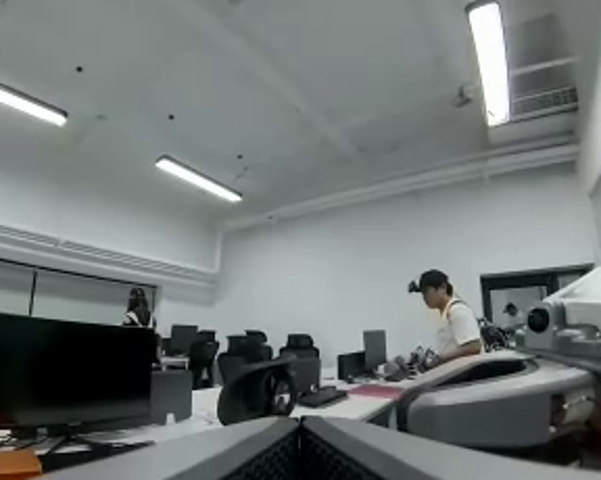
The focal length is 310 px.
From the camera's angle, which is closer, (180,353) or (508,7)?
(508,7)

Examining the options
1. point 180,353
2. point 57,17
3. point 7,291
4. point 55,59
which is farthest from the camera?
point 180,353

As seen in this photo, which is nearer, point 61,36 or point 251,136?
point 61,36

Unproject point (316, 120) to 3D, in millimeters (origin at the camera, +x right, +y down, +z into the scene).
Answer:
(170, -1304, 3314)

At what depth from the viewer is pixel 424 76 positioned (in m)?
2.858

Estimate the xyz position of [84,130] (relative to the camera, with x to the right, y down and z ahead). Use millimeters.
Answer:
(-2583, -1348, 3270)

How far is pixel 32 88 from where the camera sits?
2556 millimetres

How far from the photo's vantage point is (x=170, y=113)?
3.258 meters

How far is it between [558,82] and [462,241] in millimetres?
1961

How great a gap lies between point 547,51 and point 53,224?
5.785 metres

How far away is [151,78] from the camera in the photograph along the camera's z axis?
2771mm

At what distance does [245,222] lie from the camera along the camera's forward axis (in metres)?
4.845

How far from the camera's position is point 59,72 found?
2474 millimetres

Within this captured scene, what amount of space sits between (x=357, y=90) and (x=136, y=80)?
2.233m

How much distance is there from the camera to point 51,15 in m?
1.913

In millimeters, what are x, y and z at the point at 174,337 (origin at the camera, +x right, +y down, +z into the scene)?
(-1878, 1434, 4358)

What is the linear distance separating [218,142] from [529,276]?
3.869m

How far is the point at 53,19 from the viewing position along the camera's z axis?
6.422 ft

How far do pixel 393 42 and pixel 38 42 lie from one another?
320.5cm

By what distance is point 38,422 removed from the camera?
2.481 ft

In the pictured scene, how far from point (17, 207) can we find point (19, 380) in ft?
11.428

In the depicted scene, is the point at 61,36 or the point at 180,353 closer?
the point at 61,36

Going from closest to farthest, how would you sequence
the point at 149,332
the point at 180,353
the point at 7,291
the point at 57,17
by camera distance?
the point at 149,332 < the point at 57,17 < the point at 7,291 < the point at 180,353
